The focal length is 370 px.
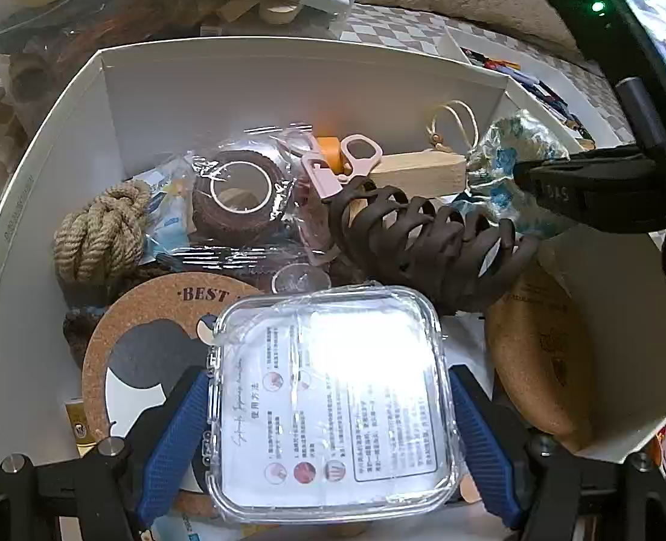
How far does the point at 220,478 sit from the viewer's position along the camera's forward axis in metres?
0.088

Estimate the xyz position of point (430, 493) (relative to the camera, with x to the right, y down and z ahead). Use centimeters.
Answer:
(2.7, 6.0, 8.5)

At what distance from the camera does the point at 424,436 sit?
94mm

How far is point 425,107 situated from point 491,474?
25.5 centimetres

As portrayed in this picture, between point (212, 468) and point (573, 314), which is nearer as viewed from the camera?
point (212, 468)

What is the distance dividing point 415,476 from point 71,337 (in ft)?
0.489

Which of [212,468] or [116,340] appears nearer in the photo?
[212,468]

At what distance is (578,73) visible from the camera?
0.742m

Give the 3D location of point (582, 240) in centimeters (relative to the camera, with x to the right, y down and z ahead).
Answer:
(16.4, -2.0, 20.3)

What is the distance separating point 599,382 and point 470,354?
0.334 ft

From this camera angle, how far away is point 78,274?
129mm

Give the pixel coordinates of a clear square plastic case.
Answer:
(333,403)

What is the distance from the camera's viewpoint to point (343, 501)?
0.085m

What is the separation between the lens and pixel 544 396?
5.64 inches

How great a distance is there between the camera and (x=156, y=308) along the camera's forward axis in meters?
0.125

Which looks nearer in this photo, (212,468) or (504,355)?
(212,468)

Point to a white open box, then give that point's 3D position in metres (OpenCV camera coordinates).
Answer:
(25, 198), at (-0.118, -0.028, 0.104)

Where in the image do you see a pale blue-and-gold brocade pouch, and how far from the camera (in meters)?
(503, 150), 0.227 meters

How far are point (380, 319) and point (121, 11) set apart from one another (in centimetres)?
28.3

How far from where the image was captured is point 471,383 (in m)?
0.098
